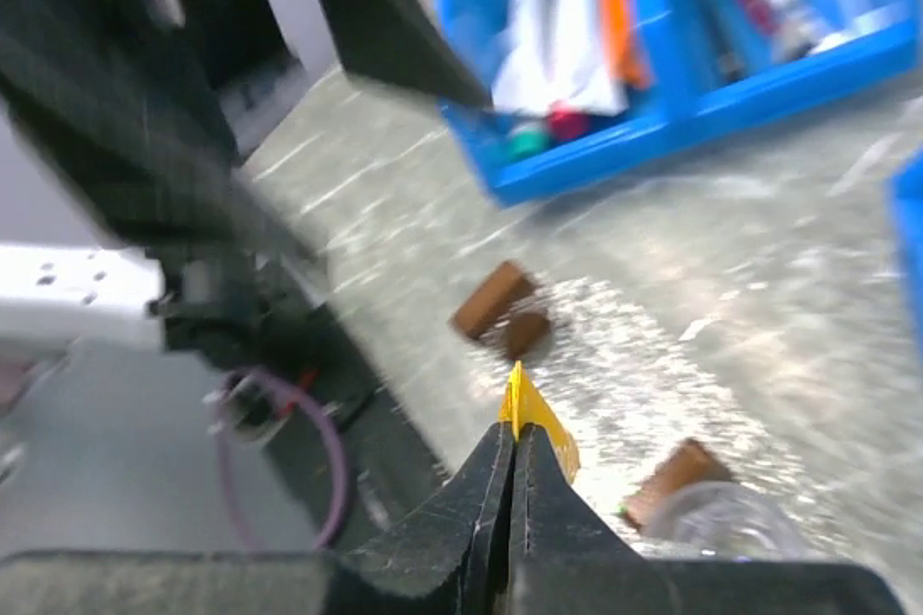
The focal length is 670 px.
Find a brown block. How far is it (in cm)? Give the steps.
Position in the image: (691, 465)
Endpoints: (623, 505), (715, 456)
Apparent size = √((715 - 623)² + (505 - 456)²) = 104 px
True size ≈ 5.6 cm
Depth = focal length · true size / apparent size = 670 · 5.6 / 104 = 36.1 cm
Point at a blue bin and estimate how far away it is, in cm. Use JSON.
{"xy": [688, 108], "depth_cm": 44.2}
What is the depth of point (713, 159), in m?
0.491
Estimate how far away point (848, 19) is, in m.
0.464
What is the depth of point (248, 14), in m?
0.244
